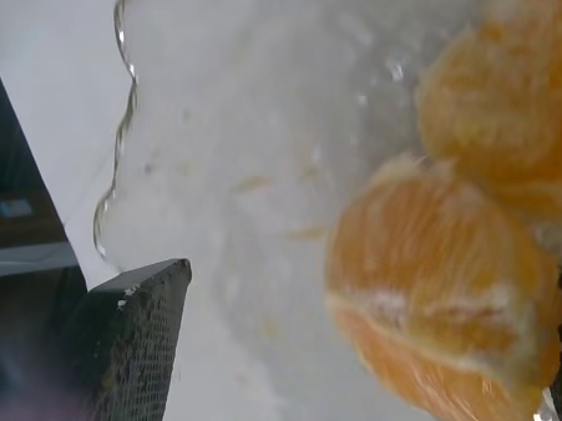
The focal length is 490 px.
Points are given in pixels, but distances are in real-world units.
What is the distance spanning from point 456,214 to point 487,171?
0.74 inches

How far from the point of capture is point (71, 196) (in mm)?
296

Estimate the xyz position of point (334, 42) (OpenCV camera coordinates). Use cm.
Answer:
(1.6, -4.9, 14.5)

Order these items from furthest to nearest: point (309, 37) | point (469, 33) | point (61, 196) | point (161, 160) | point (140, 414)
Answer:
point (61, 196), point (161, 160), point (309, 37), point (469, 33), point (140, 414)

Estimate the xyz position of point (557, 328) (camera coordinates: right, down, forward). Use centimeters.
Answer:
(4.6, 1.9, 7.7)

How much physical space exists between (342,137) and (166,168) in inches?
3.69

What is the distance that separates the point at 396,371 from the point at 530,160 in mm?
48

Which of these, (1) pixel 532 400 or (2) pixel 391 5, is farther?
(2) pixel 391 5

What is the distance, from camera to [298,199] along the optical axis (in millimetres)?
166

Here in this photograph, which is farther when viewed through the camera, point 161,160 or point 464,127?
point 161,160

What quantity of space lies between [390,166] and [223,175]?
10.0cm

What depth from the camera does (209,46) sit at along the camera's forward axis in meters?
0.184

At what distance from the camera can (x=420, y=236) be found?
84mm

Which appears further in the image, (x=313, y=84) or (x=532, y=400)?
(x=313, y=84)

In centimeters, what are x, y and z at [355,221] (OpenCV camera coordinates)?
(1.5, 0.2, 9.9)

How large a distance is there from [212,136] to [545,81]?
127 millimetres

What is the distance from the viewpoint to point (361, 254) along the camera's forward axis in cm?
9.4

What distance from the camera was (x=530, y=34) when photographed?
3.60 inches

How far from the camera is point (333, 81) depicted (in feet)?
0.485

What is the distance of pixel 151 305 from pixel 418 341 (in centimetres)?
4.5

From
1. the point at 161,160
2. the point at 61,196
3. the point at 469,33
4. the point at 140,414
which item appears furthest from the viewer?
the point at 61,196

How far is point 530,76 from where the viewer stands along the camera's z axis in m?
0.091

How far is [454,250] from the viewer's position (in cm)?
7.8
